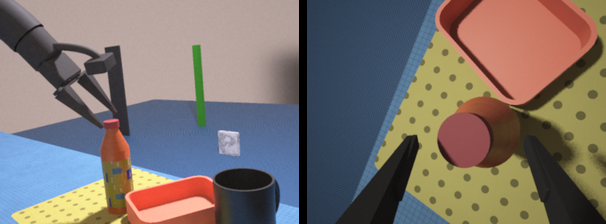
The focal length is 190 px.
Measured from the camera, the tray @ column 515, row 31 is 27cm away.
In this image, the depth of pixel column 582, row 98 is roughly 24cm.
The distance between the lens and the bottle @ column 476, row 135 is 10cm.
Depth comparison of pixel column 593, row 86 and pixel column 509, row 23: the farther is pixel column 509, row 23.
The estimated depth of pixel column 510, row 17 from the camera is 27cm.
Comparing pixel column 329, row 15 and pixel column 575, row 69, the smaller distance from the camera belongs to pixel column 575, row 69.
